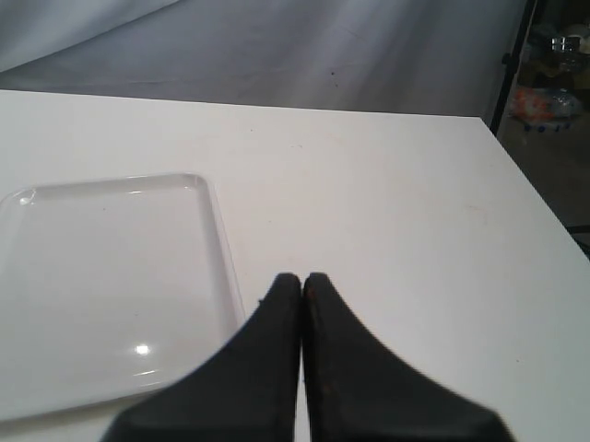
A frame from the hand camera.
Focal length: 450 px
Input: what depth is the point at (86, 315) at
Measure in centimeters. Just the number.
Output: 33.7
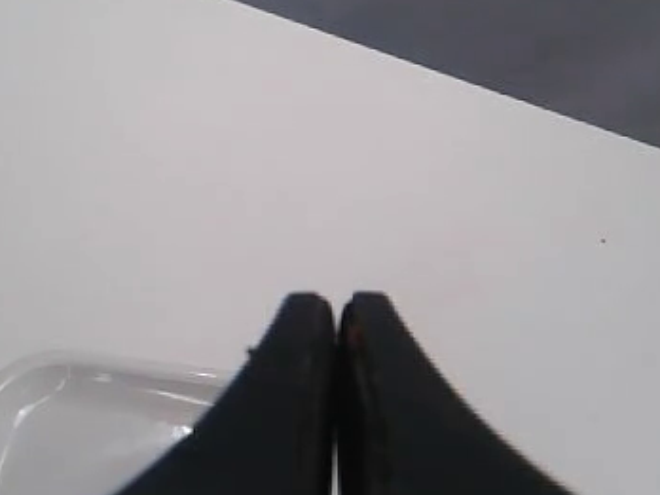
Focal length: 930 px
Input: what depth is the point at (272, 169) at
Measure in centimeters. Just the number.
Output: 47.5
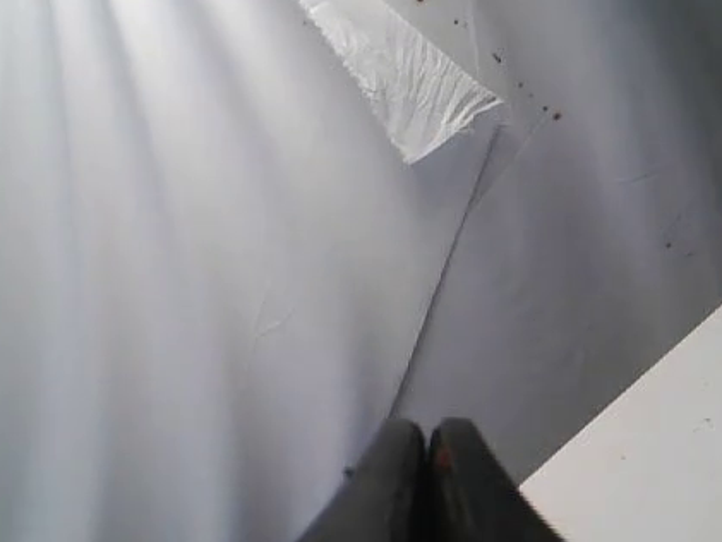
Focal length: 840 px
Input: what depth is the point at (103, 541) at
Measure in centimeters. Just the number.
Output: 133.0
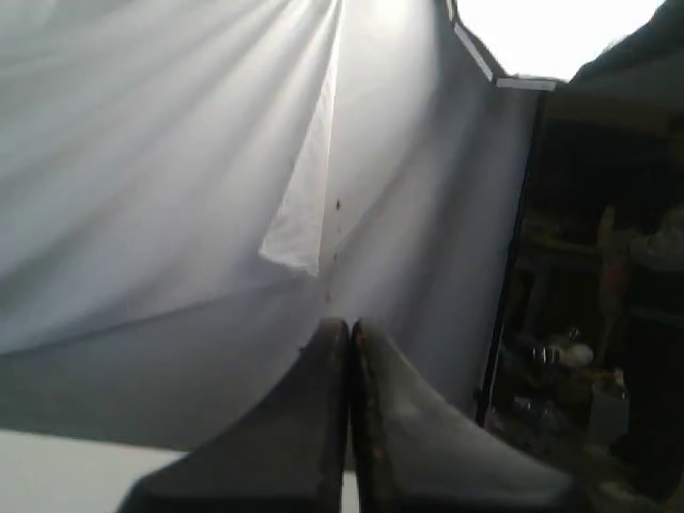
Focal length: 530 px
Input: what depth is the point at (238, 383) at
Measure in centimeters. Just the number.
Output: 132.0
